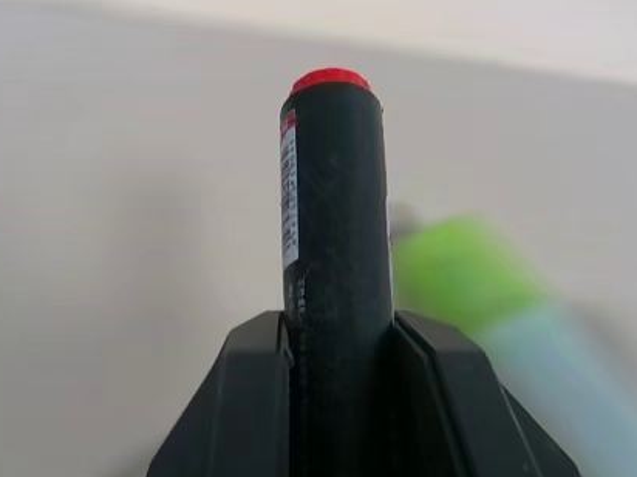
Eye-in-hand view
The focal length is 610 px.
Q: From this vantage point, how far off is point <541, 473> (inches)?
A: ~2.4 in
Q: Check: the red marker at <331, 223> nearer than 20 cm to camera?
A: Yes
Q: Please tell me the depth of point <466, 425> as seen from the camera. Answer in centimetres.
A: ~6.3 cm
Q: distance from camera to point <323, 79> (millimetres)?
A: ~107 mm
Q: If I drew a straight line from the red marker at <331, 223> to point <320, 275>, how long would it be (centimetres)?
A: ~0.9 cm
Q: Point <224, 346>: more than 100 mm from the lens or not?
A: No
